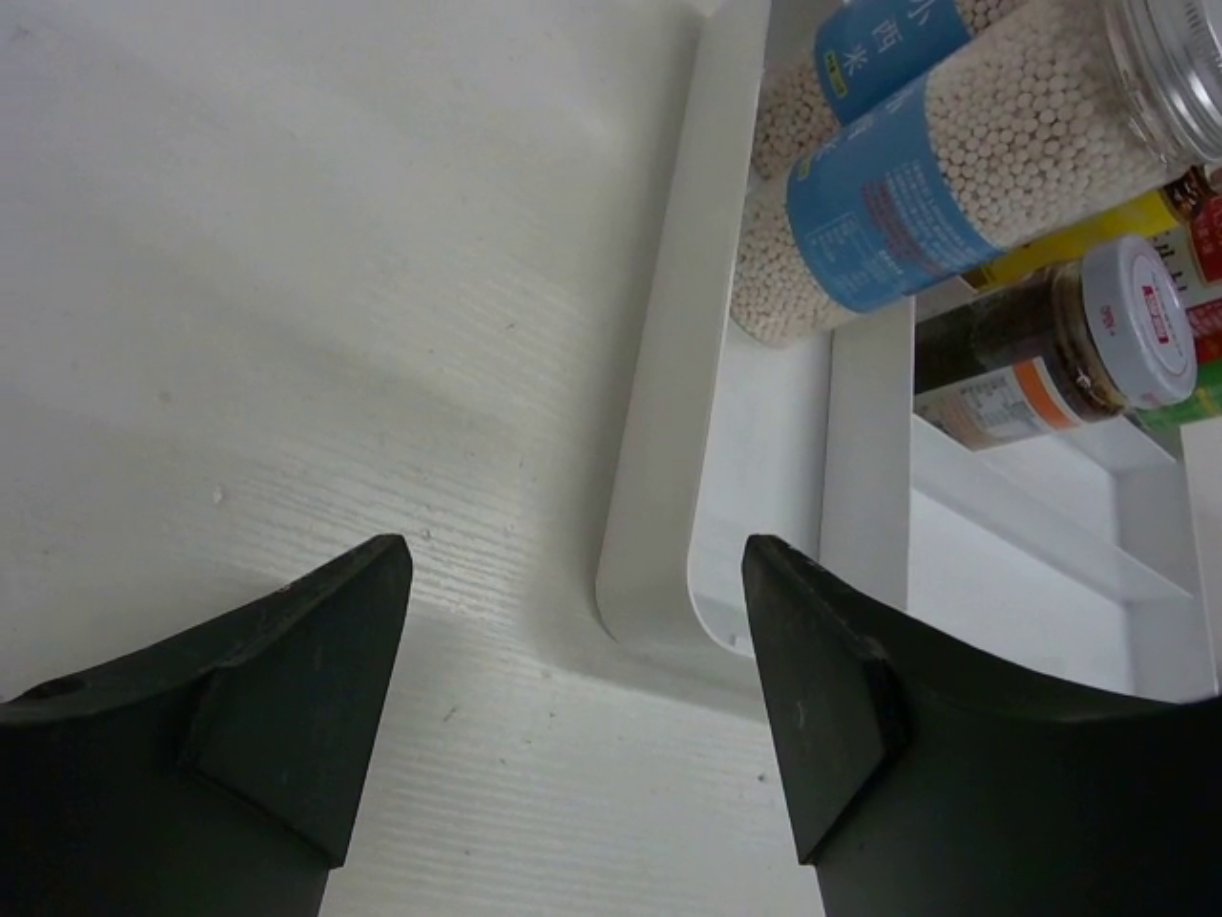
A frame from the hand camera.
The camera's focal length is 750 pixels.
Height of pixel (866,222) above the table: 2.6 inches
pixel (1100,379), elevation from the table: 3.3 inches
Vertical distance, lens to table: 7.2 inches
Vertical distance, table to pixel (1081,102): 5.0 inches
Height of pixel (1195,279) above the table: 3.5 inches
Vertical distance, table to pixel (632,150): 0.0 inches
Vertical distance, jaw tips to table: 2.3 inches
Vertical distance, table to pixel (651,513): 1.0 inches
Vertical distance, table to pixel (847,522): 0.6 inches
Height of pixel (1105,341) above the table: 3.6 inches
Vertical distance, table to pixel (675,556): 1.6 inches
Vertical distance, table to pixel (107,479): 0.0 inches
